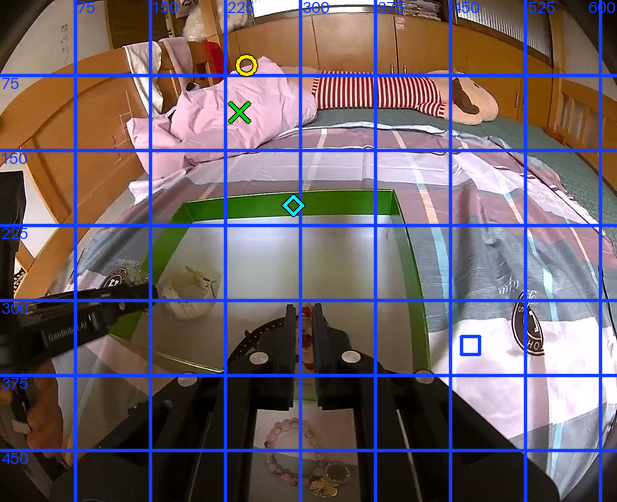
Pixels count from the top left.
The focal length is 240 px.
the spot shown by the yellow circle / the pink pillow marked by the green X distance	68 cm
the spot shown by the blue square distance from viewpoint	17 cm
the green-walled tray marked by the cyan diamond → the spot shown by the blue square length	25 cm
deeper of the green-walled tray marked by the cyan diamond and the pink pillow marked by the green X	The pink pillow
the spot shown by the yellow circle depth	90 cm
